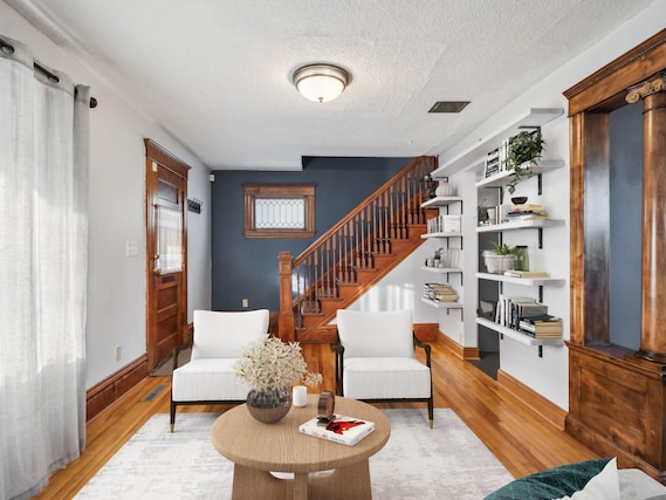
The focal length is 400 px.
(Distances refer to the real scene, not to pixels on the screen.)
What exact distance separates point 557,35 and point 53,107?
3.34 meters

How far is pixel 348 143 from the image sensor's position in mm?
5599

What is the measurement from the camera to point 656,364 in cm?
233

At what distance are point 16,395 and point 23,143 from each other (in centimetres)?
137

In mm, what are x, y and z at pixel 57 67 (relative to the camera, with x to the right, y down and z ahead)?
(-1942, -1289, 2803)

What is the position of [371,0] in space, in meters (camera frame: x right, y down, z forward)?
(0.22, -1.44, 2.33)

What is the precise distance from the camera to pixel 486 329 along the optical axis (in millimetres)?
5467

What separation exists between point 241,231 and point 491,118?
181 inches

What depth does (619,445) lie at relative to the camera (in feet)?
8.47

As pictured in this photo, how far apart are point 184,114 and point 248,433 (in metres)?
3.43

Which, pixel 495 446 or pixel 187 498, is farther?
pixel 495 446

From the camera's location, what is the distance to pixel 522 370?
3732 mm

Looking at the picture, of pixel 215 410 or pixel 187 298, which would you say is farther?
pixel 187 298

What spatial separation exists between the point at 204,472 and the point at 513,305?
2.70m

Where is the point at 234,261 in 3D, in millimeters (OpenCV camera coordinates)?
(-1799, 214, 7318)

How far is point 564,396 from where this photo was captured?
314 cm

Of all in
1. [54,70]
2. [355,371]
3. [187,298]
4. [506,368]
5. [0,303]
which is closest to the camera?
[0,303]

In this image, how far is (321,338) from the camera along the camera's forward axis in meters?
5.86

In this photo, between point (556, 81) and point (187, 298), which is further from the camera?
point (187, 298)

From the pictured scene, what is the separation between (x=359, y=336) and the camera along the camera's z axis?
3628 mm

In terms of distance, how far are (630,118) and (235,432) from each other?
11.7 ft

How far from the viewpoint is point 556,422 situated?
10.4ft

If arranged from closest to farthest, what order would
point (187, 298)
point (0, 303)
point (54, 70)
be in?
point (0, 303)
point (54, 70)
point (187, 298)
